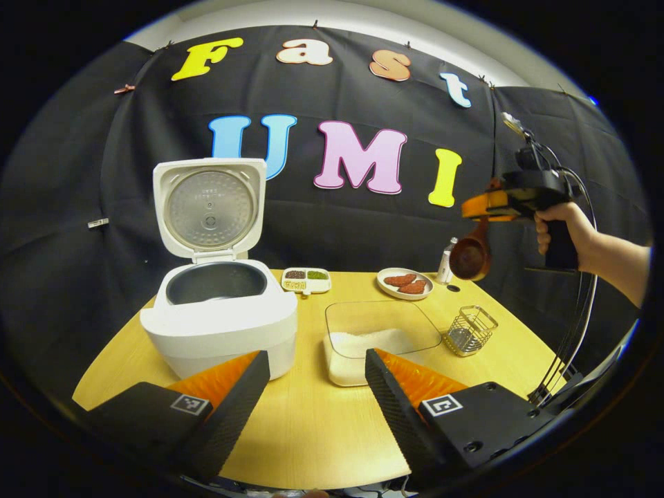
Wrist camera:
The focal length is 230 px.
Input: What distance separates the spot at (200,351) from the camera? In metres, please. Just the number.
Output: 0.211
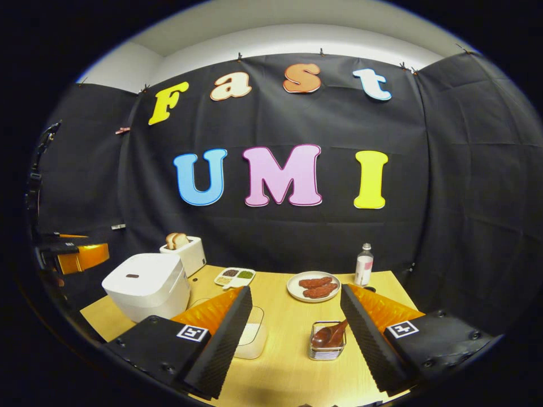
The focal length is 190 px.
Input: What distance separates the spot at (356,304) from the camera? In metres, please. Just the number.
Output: 0.092
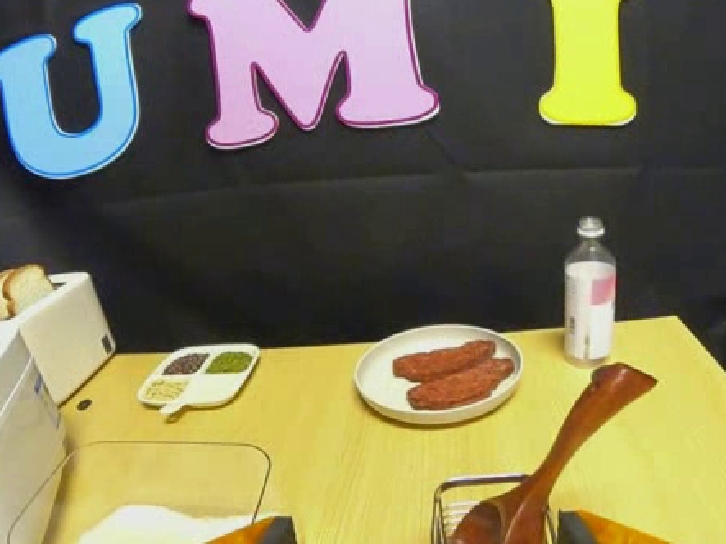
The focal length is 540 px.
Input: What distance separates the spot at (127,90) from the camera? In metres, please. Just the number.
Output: 0.761
